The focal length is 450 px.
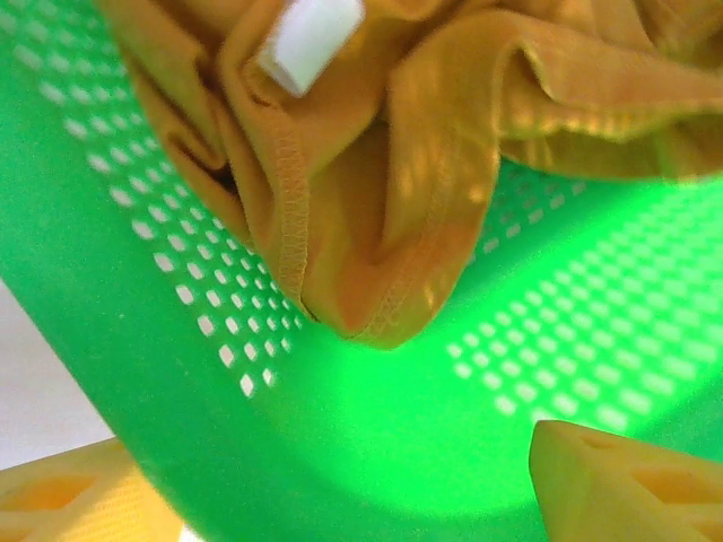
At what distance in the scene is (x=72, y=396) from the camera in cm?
15.7

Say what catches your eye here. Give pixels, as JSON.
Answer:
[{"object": "small white label", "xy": [307, 40]}, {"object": "perforated basket wall", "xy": [339, 429]}]

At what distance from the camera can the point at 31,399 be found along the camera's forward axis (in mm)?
155

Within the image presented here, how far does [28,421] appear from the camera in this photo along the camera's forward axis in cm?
15.5

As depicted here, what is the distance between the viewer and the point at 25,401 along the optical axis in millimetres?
154

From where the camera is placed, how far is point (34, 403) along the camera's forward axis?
0.509ft

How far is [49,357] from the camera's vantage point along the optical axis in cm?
15.5

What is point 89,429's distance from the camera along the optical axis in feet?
0.522

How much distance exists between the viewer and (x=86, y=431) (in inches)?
6.25

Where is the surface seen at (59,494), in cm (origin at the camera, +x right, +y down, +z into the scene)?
(-4.7, 3.4, 6.9)
